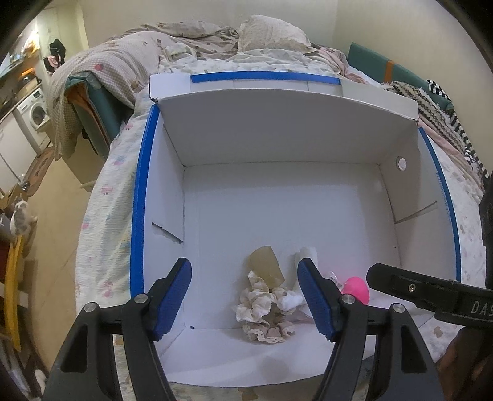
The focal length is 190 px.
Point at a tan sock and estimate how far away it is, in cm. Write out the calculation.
Position in the image: (267, 267)
Endpoints: (255, 274), (278, 262)
Apparent size = √((278 - 255)² + (274 - 262)²) = 26 px
Physical size ≈ 2.8 cm
Depth = focal length · physical size / apparent size = 190 · 2.8 / 26 = 20.5 cm
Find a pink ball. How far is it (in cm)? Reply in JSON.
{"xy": [357, 290], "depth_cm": 17.1}
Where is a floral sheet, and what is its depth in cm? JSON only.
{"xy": [105, 222], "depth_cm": 23.4}
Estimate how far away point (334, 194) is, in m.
0.25
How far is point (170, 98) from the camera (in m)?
0.14
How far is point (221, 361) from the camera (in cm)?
11.1
